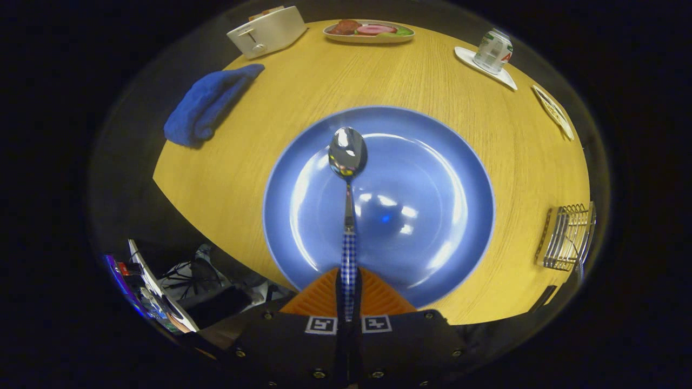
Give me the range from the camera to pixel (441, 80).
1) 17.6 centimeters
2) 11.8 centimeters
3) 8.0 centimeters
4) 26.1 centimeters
1
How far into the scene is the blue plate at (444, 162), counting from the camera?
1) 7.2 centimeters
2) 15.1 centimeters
2
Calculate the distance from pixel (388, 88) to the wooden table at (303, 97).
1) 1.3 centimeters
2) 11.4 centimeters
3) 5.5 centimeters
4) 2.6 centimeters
2
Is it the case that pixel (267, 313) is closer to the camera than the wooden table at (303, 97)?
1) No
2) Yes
2
